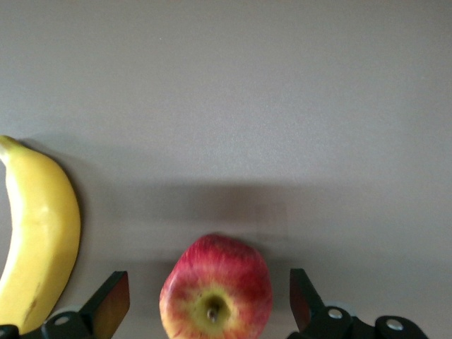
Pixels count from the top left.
If you were aiming the camera, would you swing it right or left to put the yellow banana near [38, 240] dead centre?
A: left B: right
-> A
To pass between the red apple near [215, 297] and the yellow banana near [38, 240] without going around either, which side of the yellow banana near [38, 240] should the fingers skim past, left or right?
A: right B: left
-> A
Sorting the red apple near [215, 297] and the yellow banana near [38, 240] by pixel row counted from the top, largest first, which ends up first in the list: the yellow banana near [38, 240] or the red apple near [215, 297]?
A: the red apple B: the yellow banana
-> A
